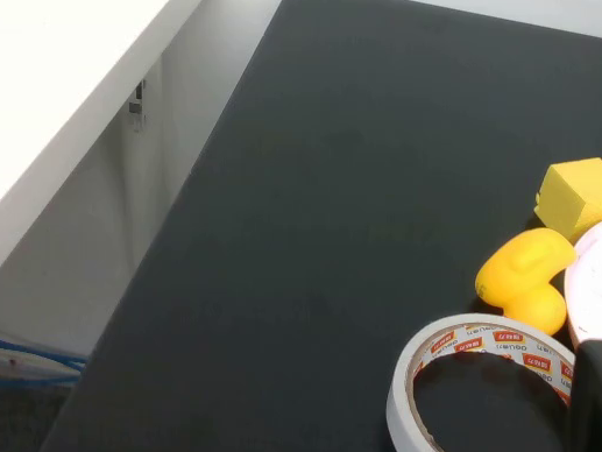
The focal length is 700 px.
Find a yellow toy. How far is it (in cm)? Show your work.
Pixel: (581, 192)
Opposite edges: (549, 168), (601, 221)
Size in the image = √((601 − 549)² + (221 − 168)²) = 74 px
Real size ≈ 4.2 cm
Depth = focal length × real size / size in the image = 700 × 4.2 / 74 = 39.7 cm
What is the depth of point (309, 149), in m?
0.450
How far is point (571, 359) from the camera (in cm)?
32.1
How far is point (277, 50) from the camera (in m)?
0.548
